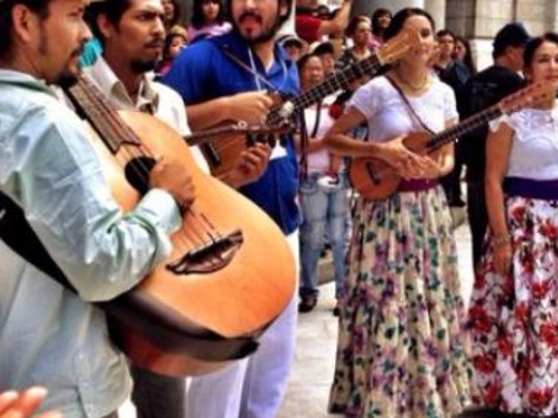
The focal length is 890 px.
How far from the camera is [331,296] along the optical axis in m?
7.08

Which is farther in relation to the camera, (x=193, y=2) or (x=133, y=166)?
(x=193, y=2)

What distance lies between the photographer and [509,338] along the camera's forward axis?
14.1 feet

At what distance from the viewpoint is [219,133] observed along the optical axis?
288 centimetres

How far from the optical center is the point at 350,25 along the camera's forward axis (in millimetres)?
8335

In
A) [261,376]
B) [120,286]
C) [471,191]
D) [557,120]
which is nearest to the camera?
[120,286]

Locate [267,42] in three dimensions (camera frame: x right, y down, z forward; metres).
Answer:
(-0.04, -0.62, 3.37)

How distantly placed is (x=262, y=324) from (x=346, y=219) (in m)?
4.74

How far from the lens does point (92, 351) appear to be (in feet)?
6.44

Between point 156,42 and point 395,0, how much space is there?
840 cm

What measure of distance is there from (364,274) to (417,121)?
0.71 meters

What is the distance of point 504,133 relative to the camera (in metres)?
4.23

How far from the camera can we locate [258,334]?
208 cm

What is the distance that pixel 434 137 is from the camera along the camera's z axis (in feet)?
12.7

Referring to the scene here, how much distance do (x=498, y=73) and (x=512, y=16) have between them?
32.7ft

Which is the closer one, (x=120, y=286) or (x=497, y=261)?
(x=120, y=286)

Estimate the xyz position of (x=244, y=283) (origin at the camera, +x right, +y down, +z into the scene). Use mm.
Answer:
(-85, 181, 2149)

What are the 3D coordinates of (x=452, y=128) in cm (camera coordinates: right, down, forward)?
(75, -35, 388)

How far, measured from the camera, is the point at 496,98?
5622mm

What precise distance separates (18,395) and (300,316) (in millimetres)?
5136

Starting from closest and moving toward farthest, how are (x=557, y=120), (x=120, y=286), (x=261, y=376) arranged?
(x=120, y=286), (x=261, y=376), (x=557, y=120)

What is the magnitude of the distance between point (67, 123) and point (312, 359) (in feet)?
12.4

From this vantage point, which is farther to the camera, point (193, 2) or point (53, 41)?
point (193, 2)
